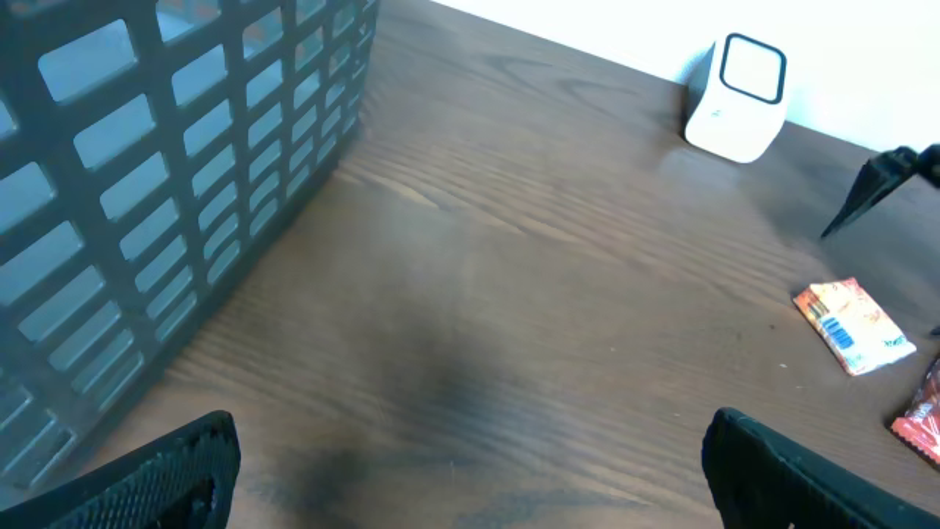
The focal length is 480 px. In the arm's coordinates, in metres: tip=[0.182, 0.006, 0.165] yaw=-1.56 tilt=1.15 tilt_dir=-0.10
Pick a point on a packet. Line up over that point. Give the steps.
Packet: at (867, 340)
Spot straight below the gripper: below the picture
Error right in the picture ≈ 0.342 m
Error up in the picture ≈ 0.149 m
Picture right, in the arm's axes = (cos(yaw), sin(yaw)) = (cos(-1.56), sin(-1.56)) = (0.011, -1.000)
Picture up, in the arm's axes = (-sin(yaw), cos(yaw)) = (1.000, 0.011)
Move = error right × picture right + error up × picture up = 0.342 × (0.011, -1.000) + 0.149 × (1.000, 0.011) = (0.153, -0.340) m
Goal = tip + move = (0.182, 0.006) + (0.153, -0.340) = (0.335, -0.334) m
Length of the move = √(0.153² + (-0.340)²) = 0.373 m
Already lined up (within 0.02 m)? 0.373 ≥ 0.02, so no
